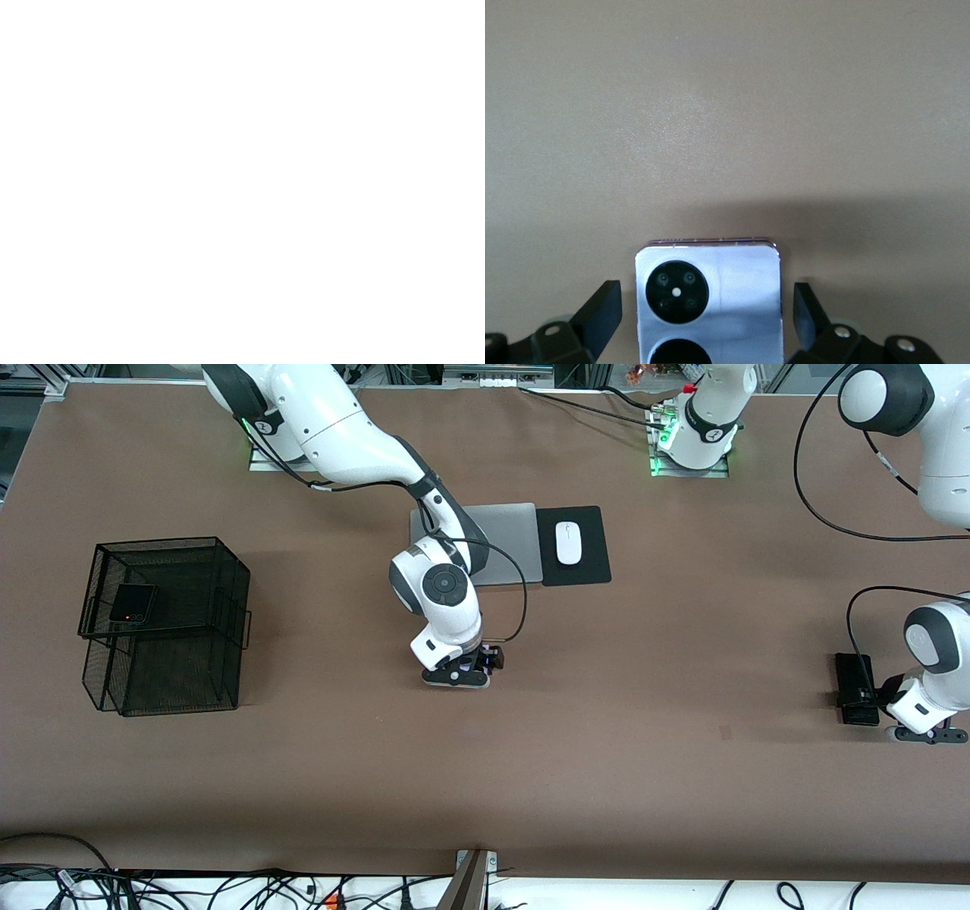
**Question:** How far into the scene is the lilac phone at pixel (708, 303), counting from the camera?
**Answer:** ~147 mm

